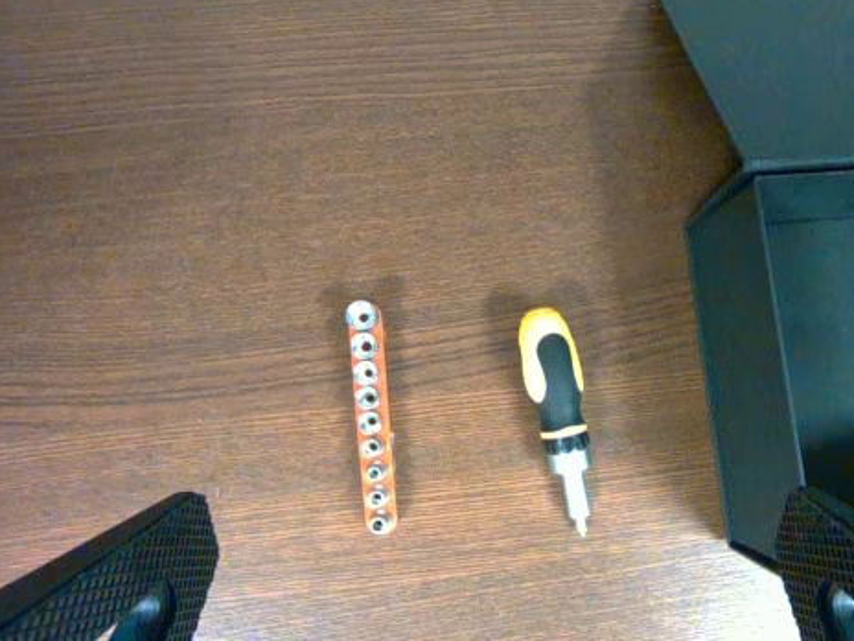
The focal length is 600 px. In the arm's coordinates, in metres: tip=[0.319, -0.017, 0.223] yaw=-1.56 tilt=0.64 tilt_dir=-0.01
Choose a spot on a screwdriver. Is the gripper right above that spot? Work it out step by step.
Screwdriver: at (554, 382)
Going straight down, the gripper lands at: (488, 451)
Gap right in the image ≈ 0.032 m
Gap up in the image ≈ 0.036 m
Image right, in the arm's axes = (cos(yaw), sin(yaw)) = (cos(-1.56), sin(-1.56)) = (0.011, -1.000)
Image up, in the arm's axes = (-sin(yaw), cos(yaw)) = (1.000, 0.011)
Move = gap right × image right + gap up × image up = 0.032 × (0.011, -1.000) + 0.036 × (1.000, 0.011) = (0.036, -0.032) m
Goal = tip + move = (0.319, -0.017) + (0.036, -0.032) = (0.355, -0.049) m
Length of the move = √(0.036² + (-0.032)²) = 0.048 m
Lined up (within 0.02 m)? 0.048 ≥ 0.02, so no
